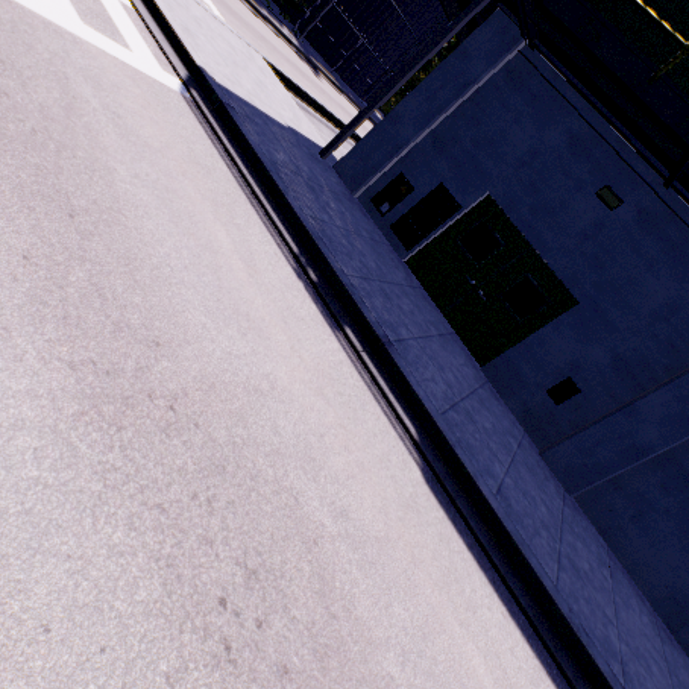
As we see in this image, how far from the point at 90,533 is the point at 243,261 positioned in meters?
3.68

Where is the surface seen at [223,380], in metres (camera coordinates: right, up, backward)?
(-1.03, -0.29, -4.14)

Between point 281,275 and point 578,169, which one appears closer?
point 281,275

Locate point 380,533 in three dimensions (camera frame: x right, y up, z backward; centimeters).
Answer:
(32, -171, -465)

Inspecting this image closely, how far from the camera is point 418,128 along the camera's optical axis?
1075cm

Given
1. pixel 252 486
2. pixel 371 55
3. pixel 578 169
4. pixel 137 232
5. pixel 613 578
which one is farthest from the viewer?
pixel 371 55

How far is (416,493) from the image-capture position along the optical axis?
566cm

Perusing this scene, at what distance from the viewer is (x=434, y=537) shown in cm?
540

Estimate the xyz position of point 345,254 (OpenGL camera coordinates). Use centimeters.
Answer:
(0, 156, -813)

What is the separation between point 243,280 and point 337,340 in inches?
63.7

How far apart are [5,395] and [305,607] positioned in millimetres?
2325

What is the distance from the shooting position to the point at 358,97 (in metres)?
37.7

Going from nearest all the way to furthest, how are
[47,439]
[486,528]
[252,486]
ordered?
[47,439], [252,486], [486,528]

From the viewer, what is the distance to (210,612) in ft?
9.44

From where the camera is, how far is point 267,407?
4.41m

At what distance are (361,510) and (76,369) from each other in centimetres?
278

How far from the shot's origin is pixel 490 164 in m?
10.3

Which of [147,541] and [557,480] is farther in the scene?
[557,480]

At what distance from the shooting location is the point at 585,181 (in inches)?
379

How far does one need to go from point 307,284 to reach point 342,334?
2.84 ft

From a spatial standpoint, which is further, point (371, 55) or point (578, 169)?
point (371, 55)

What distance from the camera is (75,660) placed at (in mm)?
2240

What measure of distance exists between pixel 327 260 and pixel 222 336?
3.10 m
